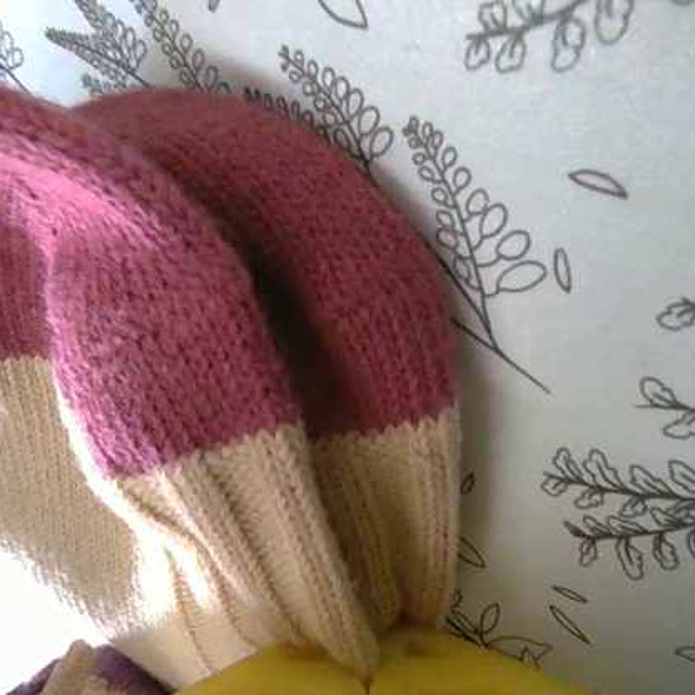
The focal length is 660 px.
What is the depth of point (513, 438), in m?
0.069
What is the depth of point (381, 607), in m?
0.081
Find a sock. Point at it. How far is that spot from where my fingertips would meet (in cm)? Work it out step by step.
Where the fingertips would meet: pixel (369, 648), depth ≈ 9.3 cm
Sock: pixel (350, 291), depth ≈ 6.3 cm
Ahead = object depth - fingertip depth = 6.3 - 9.3 = -3.0 cm
Right of the fingertips ≈ -0.2 cm
Down from the fingertips ≈ -4.6 cm
Total distance = √(ahead² + right² + down²) = √((-3.0)² + (-0.2)² + (-4.6)²) = 5.5 cm
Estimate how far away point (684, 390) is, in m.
0.057
